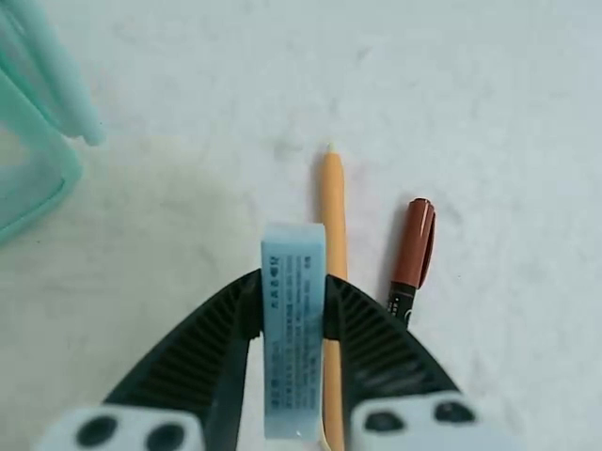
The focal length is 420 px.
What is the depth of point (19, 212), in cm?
18.5
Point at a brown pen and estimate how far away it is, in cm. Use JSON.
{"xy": [414, 254], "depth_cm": 20.7}
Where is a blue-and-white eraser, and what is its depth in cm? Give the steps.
Position in the image: (293, 328)
Opposite edges: (263, 337), (323, 337)
Apparent size = 323 - 263 = 60 px
Actual size ≈ 1.7 cm
Distance = focal length × actual size / apparent size = 420 × 1.7 / 60 = 11.9 cm
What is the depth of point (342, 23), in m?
0.246
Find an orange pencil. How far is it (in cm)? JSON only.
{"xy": [332, 207], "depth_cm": 20.6}
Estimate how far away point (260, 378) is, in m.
0.188
